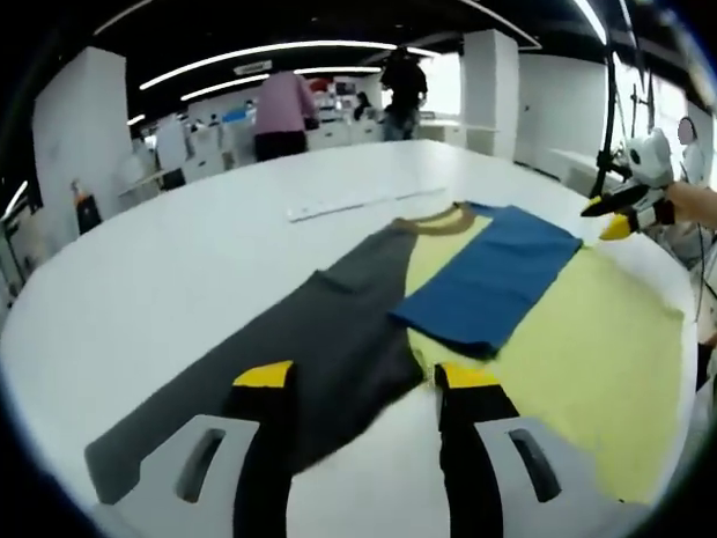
Operator: Which one's further back, the spot at pixel x=563, y=273 or the spot at pixel x=193, y=258?
Robot: spot at pixel x=193, y=258
Operator: how far is the spot at pixel x=481, y=258 from the spot at pixel x=193, y=258 in real life
Use centimetres. Just the number.
Robot: 36.7
Operator: I'd like to know the distance between the spot at pixel x=563, y=273 and the spot at pixel x=311, y=247. Use centimetres. Just the number.
Robot: 30.9
